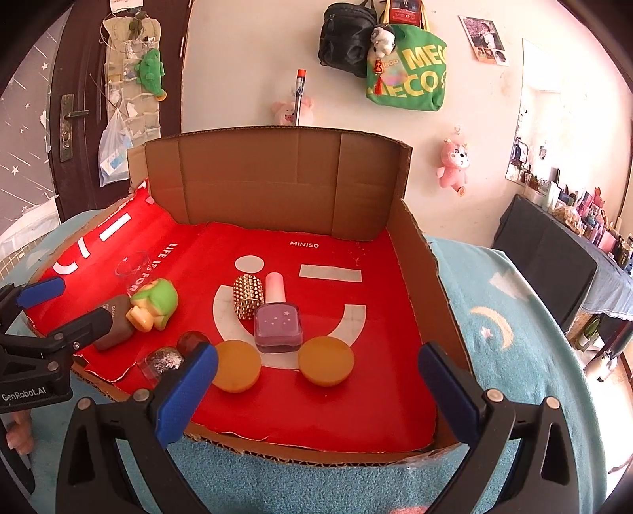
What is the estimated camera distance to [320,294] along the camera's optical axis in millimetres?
230

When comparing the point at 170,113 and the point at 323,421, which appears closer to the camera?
the point at 323,421

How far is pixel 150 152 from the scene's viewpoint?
10.07 inches

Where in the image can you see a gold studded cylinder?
(248, 297)

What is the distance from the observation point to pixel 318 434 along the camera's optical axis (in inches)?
4.81

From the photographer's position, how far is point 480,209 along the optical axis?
1.020 meters

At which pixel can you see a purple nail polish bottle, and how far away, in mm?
(277, 320), 171 mm

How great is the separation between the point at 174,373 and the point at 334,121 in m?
1.129

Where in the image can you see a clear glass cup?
(133, 271)

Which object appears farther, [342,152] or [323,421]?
[342,152]

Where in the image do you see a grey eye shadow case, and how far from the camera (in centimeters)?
(115, 322), 14.5 centimeters

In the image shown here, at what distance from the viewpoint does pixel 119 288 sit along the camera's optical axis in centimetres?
20.2

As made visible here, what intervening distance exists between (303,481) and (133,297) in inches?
6.95

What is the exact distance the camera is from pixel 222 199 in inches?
11.67

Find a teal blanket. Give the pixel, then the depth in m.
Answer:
(506, 356), 0.175 m

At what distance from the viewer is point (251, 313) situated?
0.615ft

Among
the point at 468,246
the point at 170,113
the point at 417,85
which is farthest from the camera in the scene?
the point at 170,113

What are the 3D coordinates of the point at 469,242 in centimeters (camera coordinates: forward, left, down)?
(113.8, -83.8, -17.6)

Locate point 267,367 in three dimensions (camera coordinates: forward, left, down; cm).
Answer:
(16.0, 3.5, 6.6)

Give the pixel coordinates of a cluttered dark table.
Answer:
[562, 253]

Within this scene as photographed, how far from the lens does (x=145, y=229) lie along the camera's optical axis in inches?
10.56

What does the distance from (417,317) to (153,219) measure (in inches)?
13.76

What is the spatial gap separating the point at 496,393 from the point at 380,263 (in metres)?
0.210
